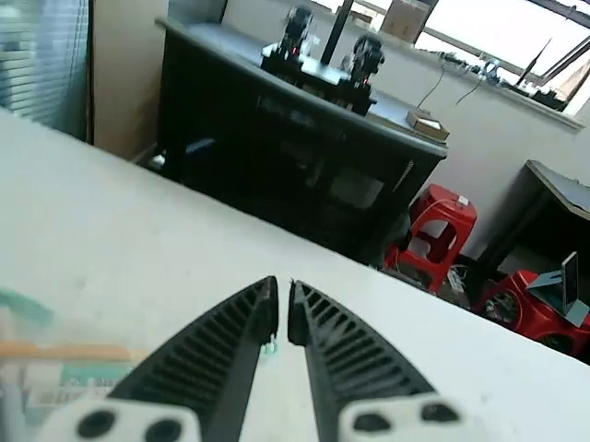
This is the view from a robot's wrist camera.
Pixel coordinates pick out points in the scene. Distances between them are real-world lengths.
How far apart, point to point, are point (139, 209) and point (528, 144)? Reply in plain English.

roughly 1.934 metres

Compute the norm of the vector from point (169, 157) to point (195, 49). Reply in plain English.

I'd say 0.245 metres.

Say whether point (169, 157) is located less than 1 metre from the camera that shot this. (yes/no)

Yes.

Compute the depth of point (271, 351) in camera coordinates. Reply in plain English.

0.396 metres or so.

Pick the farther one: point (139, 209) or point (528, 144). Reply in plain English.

Point (528, 144).

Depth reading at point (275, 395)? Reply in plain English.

Around 0.357 metres.

